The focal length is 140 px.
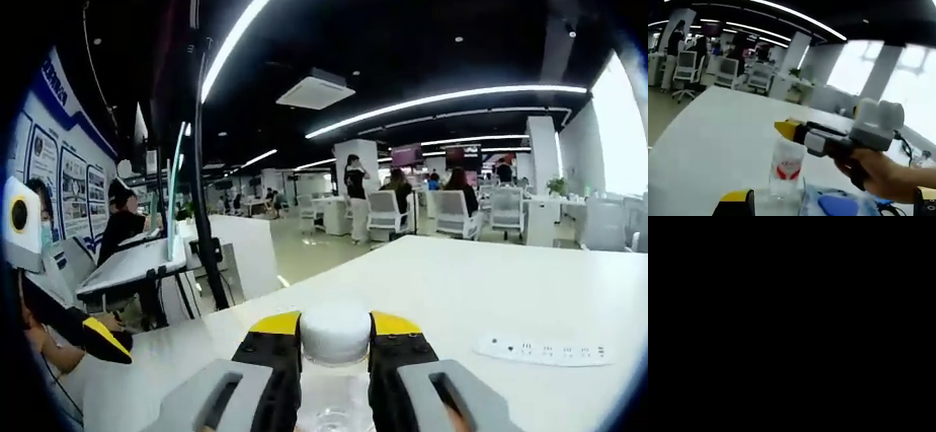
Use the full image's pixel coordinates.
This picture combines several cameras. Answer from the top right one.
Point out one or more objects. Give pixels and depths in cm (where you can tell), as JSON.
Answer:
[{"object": "white pillar", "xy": [795, 51], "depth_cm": 538.3}, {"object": "standing person", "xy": [674, 39]}]

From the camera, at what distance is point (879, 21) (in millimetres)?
2509

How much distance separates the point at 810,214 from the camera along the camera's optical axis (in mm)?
229

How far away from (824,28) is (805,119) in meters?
3.832

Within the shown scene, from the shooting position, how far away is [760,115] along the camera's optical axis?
0.685m

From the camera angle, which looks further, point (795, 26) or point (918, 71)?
point (795, 26)

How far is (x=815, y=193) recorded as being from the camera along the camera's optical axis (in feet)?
0.943

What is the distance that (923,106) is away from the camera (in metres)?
1.655

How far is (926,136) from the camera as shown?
148.6cm

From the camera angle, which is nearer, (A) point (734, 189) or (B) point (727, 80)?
(A) point (734, 189)

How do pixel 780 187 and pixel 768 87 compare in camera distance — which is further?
pixel 768 87

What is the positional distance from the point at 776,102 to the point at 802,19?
4.538m

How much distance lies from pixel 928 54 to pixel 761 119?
3.141 meters

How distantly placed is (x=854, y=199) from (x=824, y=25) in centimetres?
427.0

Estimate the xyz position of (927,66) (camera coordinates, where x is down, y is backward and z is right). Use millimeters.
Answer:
(-974, -1659, 2456)

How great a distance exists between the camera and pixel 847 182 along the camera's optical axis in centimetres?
37.6

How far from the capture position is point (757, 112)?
70.4 cm

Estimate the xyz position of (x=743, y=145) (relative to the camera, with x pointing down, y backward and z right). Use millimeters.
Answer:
(111, -418, -158)
